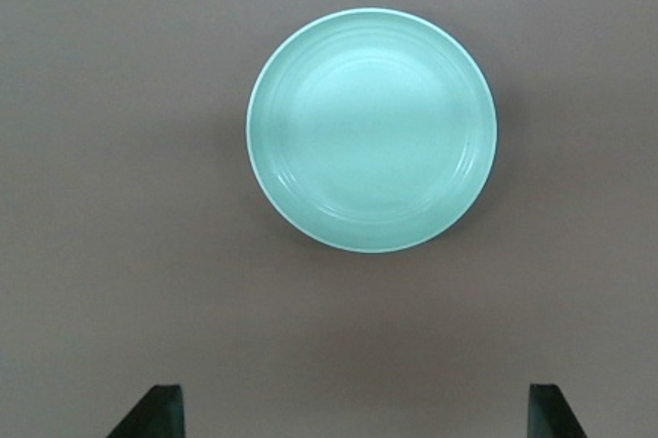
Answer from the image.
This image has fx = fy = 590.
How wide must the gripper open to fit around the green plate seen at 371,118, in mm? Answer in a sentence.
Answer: The green plate seen at 371,118 is roughly 197 millimeters across.
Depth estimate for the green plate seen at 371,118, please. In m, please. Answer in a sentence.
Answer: The distance from the camera to the green plate seen at 371,118 is 0.481 meters.
